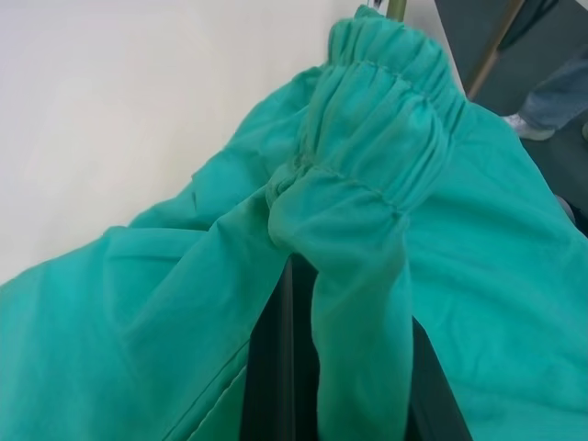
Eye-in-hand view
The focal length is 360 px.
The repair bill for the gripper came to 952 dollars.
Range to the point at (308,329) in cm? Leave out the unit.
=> 6.6
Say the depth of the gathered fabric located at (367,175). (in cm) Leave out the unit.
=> 6.7
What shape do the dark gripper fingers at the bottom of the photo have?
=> They are long and narrow, tapering towards their tips.
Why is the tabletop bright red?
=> The tabletop isn't red; it is a pale, whitish colour.
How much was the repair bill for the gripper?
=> 952 dollars
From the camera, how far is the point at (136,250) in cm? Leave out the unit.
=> 14.3
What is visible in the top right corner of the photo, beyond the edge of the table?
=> A dark floor and part of a person's leg and shoe
